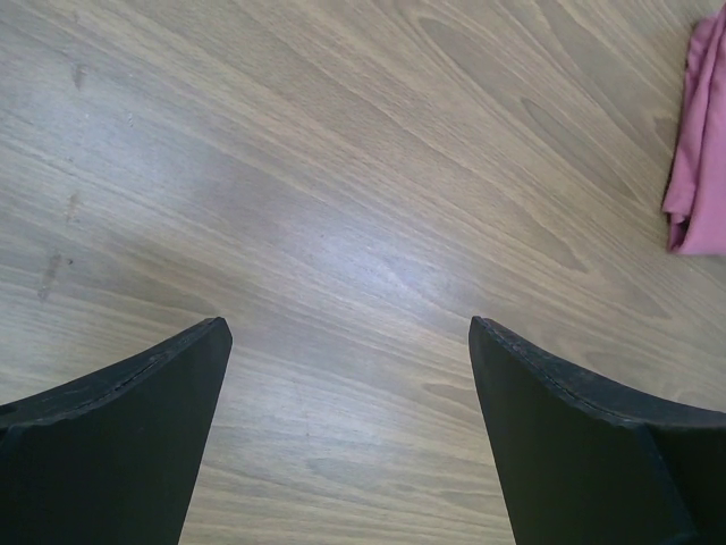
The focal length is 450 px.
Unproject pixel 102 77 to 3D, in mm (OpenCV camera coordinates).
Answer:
(-123, -94, 206)

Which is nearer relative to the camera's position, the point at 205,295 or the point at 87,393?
the point at 87,393

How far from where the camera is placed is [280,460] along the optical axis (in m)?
0.265

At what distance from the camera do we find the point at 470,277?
313 mm

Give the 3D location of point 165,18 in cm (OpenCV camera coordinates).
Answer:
(-9.8, -12.7, 21.4)

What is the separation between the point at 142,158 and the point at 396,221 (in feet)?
0.482

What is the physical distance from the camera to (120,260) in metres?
0.217

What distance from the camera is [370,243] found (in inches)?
10.87

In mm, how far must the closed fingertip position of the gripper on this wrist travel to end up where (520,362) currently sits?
62

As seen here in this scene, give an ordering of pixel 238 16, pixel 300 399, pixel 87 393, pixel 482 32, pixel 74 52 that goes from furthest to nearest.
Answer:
pixel 482 32
pixel 300 399
pixel 238 16
pixel 74 52
pixel 87 393

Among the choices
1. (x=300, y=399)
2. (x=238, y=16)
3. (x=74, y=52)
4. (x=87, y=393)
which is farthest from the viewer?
(x=300, y=399)

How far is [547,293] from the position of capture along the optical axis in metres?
0.348

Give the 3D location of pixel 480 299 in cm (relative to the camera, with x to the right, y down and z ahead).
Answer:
(8.2, 1.5, 31.9)

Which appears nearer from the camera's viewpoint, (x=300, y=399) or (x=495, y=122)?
(x=300, y=399)

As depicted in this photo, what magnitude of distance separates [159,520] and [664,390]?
0.481 metres

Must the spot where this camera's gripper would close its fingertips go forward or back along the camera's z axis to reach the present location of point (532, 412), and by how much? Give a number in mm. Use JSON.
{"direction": "back", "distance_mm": 52}

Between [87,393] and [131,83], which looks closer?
[87,393]

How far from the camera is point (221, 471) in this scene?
250 mm

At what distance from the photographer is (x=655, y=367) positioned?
1.391ft

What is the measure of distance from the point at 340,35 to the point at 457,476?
0.307 metres

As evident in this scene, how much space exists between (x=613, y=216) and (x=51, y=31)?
39.6cm

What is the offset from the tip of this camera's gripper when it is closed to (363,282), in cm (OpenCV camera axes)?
(0.4, -1.4, 12.7)

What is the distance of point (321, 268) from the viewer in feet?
0.865

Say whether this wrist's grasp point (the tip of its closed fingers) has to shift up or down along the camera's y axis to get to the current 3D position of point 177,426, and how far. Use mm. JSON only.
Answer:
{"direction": "down", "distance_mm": 21}

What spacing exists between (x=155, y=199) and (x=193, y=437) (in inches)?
5.60

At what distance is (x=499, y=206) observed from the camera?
0.318m

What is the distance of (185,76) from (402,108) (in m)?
0.126
